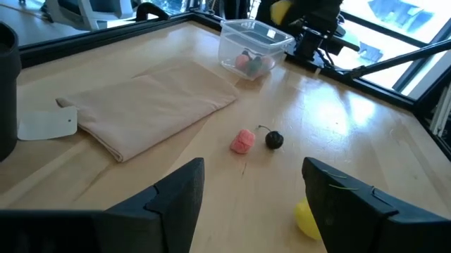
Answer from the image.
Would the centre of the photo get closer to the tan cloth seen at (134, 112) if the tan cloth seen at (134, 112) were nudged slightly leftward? no
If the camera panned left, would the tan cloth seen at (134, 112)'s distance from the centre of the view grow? no
